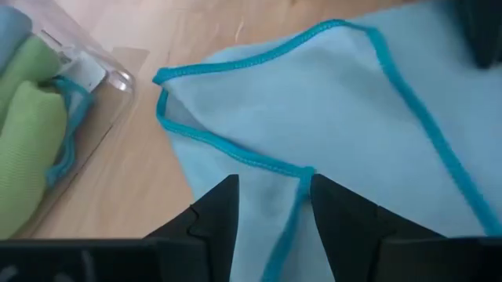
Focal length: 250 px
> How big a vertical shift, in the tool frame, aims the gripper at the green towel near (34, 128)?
Approximately 0.5 cm up.
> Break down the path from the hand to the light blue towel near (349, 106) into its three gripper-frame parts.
4.7 cm to the right, 2.4 cm up and 5.4 cm forward in the gripper frame.
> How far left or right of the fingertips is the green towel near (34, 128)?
16.3 cm to the left or so.
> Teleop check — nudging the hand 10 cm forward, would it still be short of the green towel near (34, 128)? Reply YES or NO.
NO
